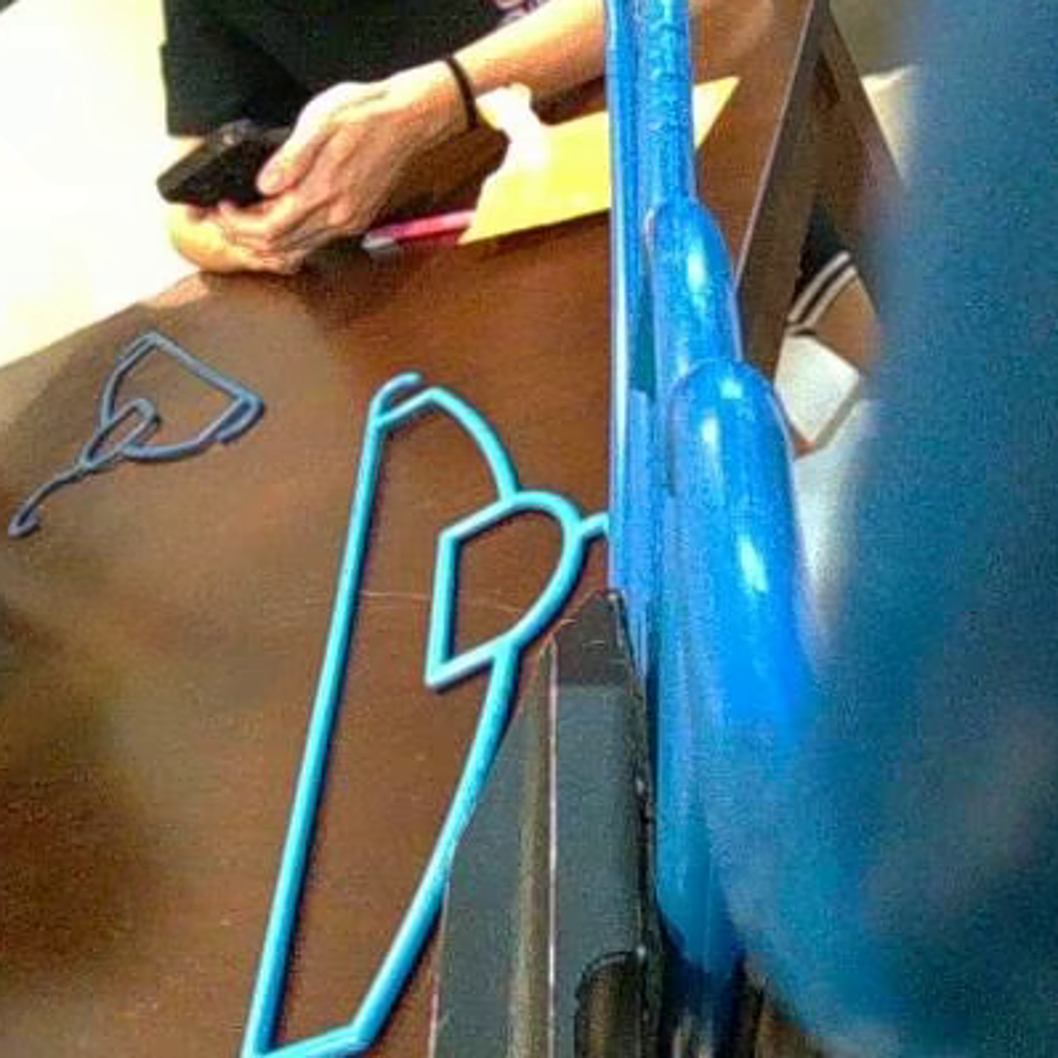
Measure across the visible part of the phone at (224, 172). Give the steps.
Physical size ≈ 4.6 cm
Edges: (224, 126), (224, 200)
Size in pixels = 200 - 126 = 74 px
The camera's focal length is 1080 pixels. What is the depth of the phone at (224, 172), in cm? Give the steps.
Distance from the camera = focal length * physical size / size in pixels = 1080 * 4.6 / 74 = 67.1 cm
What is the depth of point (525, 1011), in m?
0.06
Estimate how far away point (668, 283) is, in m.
0.09
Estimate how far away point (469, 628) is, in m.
0.36
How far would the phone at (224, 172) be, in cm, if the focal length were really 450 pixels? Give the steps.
Distance from the camera = focal length * physical size / size in pixels = 450 * 4.6 / 74 = 28.0 cm
